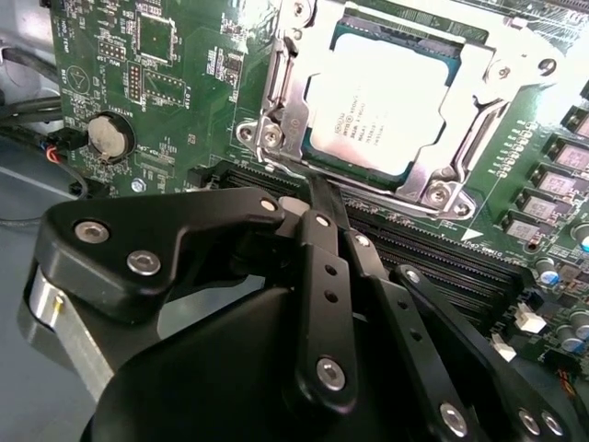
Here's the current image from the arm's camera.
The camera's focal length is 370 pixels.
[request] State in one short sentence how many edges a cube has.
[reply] A cube has 12 edges.
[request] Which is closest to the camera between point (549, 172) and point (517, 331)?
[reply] Point (549, 172) is closest.
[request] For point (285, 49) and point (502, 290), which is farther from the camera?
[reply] Point (502, 290) is more distant.
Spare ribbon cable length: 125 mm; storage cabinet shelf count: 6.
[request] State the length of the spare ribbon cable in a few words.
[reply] 125 mm
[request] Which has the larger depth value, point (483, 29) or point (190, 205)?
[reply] It's point (483, 29).
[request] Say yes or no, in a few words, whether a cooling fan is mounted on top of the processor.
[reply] No, it's uncovered.
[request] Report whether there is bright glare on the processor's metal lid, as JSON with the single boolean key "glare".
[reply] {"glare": true}
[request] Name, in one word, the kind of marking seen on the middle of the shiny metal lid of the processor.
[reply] Text
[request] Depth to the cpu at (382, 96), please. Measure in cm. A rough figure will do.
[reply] Roughly 13cm.
